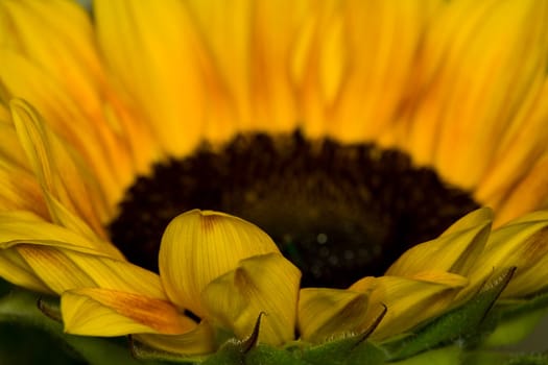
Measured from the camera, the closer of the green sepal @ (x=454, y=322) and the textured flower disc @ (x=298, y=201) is the green sepal.
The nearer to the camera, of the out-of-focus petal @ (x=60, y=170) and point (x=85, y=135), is the out-of-focus petal @ (x=60, y=170).
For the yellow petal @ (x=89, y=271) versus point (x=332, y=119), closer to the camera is the yellow petal @ (x=89, y=271).
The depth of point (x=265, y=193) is four hundred forty millimetres.
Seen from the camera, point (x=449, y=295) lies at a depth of three hundred twenty-four millimetres.
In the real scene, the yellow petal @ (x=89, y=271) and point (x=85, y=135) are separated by eighty-four millimetres, point to point.
